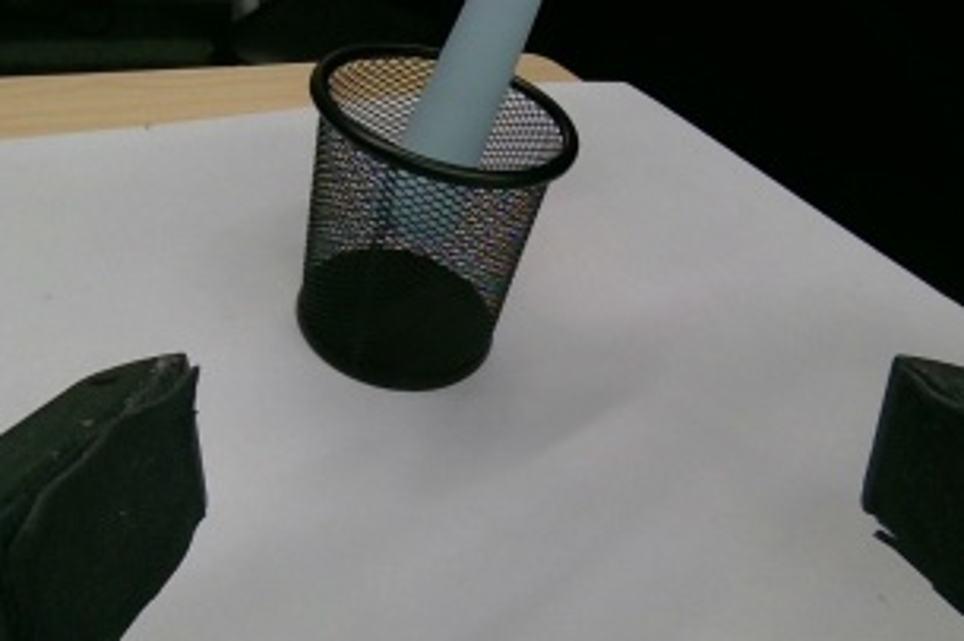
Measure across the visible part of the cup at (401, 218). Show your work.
Physical size ≈ 7.8 cm
Edge pixels: (309, 213), (533, 226)
Size in pixels = √((533 − 309)² + (226 − 213)²) = 224 px
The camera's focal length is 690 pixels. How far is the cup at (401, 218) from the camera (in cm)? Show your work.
Distance = focal length × physical size / size in pixels = 690 × 7.8 / 224 = 24.0 cm
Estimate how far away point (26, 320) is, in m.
0.24
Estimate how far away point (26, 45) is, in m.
1.57
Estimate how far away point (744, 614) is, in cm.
24.1
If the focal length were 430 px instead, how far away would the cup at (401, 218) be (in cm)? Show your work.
Distance = focal length × physical size / size in pixels = 430 × 7.8 / 224 = 15.0 cm
